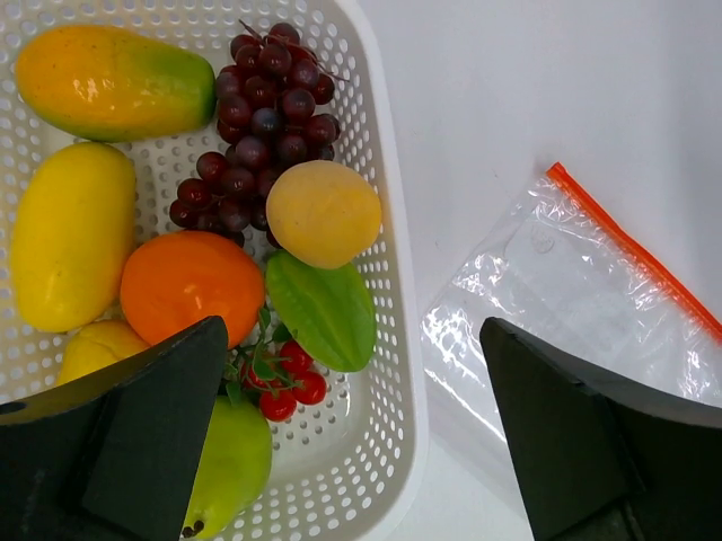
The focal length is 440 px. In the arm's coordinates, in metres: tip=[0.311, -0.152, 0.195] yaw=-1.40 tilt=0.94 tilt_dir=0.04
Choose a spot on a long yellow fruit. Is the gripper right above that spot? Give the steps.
Long yellow fruit: pixel (70, 234)
Where the gripper would land: (323, 317)
Gap right in the picture ≈ -0.144 m
Gap up in the picture ≈ 0.044 m
Picture right, in the arm's axes = (cos(yaw), sin(yaw)) = (cos(-1.40), sin(-1.40)) = (0.170, -0.985)
Picture up, in the arm's axes = (-sin(yaw), cos(yaw)) = (0.985, 0.170)
Move = gap right × picture right + gap up × picture up = -0.144 × (0.170, -0.985) + 0.044 × (0.985, 0.170) = (0.019, 0.149) m
Target = tip + move = (0.311, -0.152) + (0.019, 0.149) = (0.330, -0.003) m
Distance to move = √(0.019² + 0.149²) = 0.150 m
Lined up (within 0.02 m)? 0.150 ≥ 0.02, so no
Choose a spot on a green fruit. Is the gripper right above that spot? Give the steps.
Green fruit: pixel (325, 310)
Where the gripper would land: (323, 317)
Gap right in the picture ≈ 0.002 m
Gap up in the picture ≈ 0.004 m
Picture right, in the arm's axes = (cos(yaw), sin(yaw)) = (cos(-1.40), sin(-1.40)) = (0.170, -0.985)
Picture up, in the arm's axes = (-sin(yaw), cos(yaw)) = (0.985, 0.170)
Move = gap right × picture right + gap up × picture up = 0.002 × (0.170, -0.985) + 0.004 × (0.985, 0.170) = (0.004, -0.001) m
Target = tip + move = (0.311, -0.152) + (0.004, -0.001) = (0.315, -0.153) m
Distance to move = √(0.004² + (-0.001)²) = 0.004 m
Lined up (within 0.02 m)? 0.004 < 0.02, so yes
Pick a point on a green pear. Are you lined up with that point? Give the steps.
Green pear: pixel (231, 462)
Where the gripper would land: (323, 317)
Gap right in the picture ≈ -0.051 m
Gap up in the picture ≈ -0.084 m
Picture right, in the arm's axes = (cos(yaw), sin(yaw)) = (cos(-1.40), sin(-1.40)) = (0.170, -0.985)
Picture up, in the arm's axes = (-sin(yaw), cos(yaw)) = (0.985, 0.170)
Move = gap right × picture right + gap up × picture up = -0.051 × (0.170, -0.985) + (-0.084) × (0.985, 0.170) = (-0.091, 0.036) m
Target = tip + move = (0.311, -0.152) + (-0.091, 0.036) = (0.220, -0.116) m
Distance to move = √((-0.091)² + 0.036²) = 0.098 m
Lined up (within 0.02 m)? 0.098 ≥ 0.02, so no
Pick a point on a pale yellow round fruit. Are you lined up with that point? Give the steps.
Pale yellow round fruit: pixel (324, 212)
Where the gripper would land: (323, 317)
Gap right in the picture ≈ -0.004 m
Gap up in the picture ≈ 0.057 m
Picture right, in the arm's axes = (cos(yaw), sin(yaw)) = (cos(-1.40), sin(-1.40)) = (0.170, -0.985)
Picture up, in the arm's axes = (-sin(yaw), cos(yaw)) = (0.985, 0.170)
Move = gap right × picture right + gap up × picture up = -0.004 × (0.170, -0.985) + 0.057 × (0.985, 0.170) = (0.055, 0.014) m
Target = tip + move = (0.311, -0.152) + (0.055, 0.014) = (0.366, -0.138) m
Distance to move = √(0.055² + 0.014²) = 0.057 m
Lined up (within 0.02 m)? 0.057 ≥ 0.02, so no
